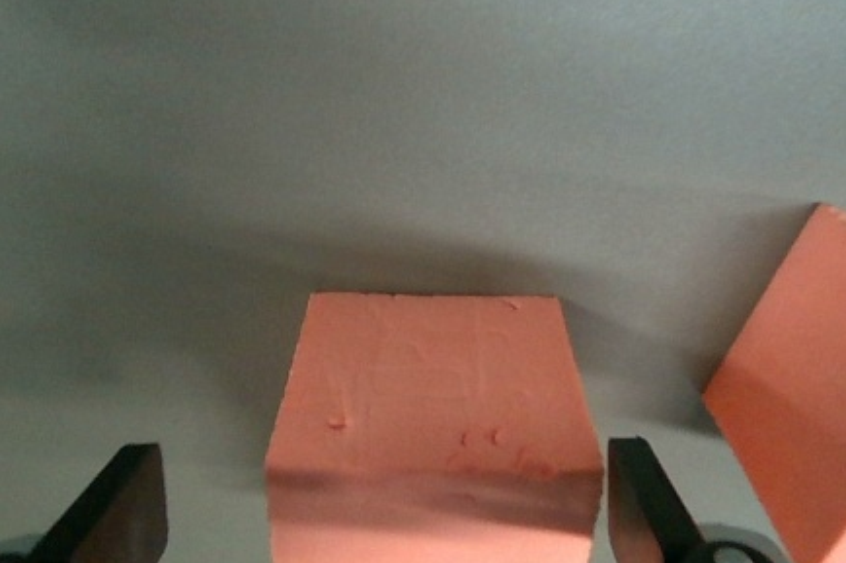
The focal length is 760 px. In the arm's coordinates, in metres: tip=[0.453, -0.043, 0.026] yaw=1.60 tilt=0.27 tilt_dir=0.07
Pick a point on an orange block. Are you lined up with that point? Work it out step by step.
Orange block: at (427, 458)
Going straight down, the gripper lands at: (386, 452)
Offset right in the image ~ 0.009 m
Offset up in the image ~ 0.017 m
Image right, in the arm's axes = (cos(yaw), sin(yaw)) = (cos(1.60), sin(1.60)) = (-0.029, 1.000)
Image up, in the arm's axes = (-sin(yaw), cos(yaw)) = (-1.000, -0.029)
Move = offset right * image right + offset up * image up = 0.009 * (-0.029, 1.000) + 0.017 * (-1.000, -0.029) = (-0.017, 0.009) m
Goal = tip + move = (0.453, -0.043) + (-0.017, 0.009) = (0.436, -0.034) m
Distance to move = sqrt((-0.017)**2 + 0.009**2) = 0.019 m
Lined up (within 0.02 m)? 0.019 < 0.02, so yes
